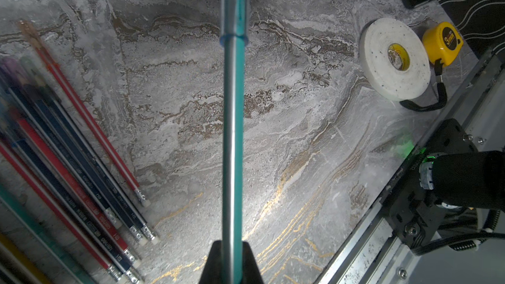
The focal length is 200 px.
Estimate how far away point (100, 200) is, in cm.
17.5
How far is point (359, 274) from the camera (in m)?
0.231
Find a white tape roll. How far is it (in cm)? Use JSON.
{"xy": [393, 55], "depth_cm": 29.8}
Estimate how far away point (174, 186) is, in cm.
19.6
